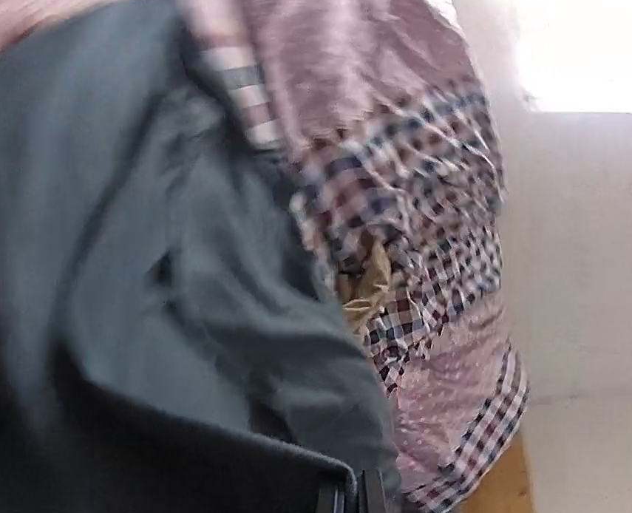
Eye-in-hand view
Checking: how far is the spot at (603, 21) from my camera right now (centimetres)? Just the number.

110.2

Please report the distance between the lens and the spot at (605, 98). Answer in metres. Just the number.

1.165

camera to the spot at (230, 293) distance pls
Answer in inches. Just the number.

12.8

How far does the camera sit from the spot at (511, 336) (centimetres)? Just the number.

153.9

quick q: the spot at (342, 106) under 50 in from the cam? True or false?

True.

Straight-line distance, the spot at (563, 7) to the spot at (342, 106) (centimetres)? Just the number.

104.0

